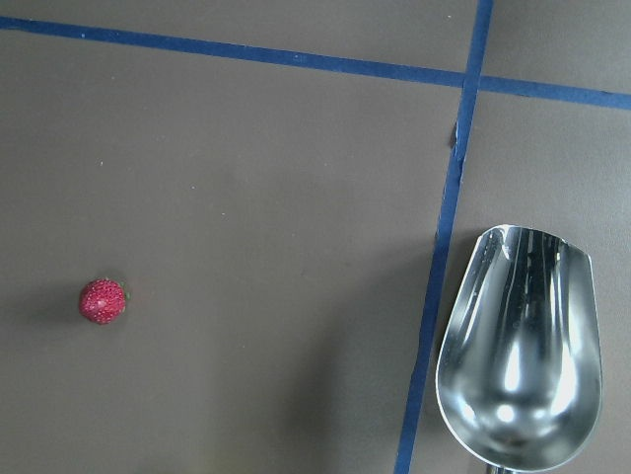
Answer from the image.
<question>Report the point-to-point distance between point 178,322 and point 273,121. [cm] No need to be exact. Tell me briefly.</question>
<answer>A straight line from point 178,322 to point 273,121 would be 16 centimetres long.</answer>
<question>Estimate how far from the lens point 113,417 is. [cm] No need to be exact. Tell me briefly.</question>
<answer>Relative to the camera, point 113,417 sits at a depth of 34 centimetres.</answer>
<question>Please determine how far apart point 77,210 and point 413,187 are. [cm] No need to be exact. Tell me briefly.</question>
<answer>The 3D distance between point 77,210 and point 413,187 comes to 25 centimetres.</answer>
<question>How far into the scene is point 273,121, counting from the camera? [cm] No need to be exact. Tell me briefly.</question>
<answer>Seen from the camera, point 273,121 lies at a depth of 32 centimetres.</answer>
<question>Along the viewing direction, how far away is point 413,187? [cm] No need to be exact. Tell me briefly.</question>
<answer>Point 413,187 sits 31 centimetres from the camera.</answer>
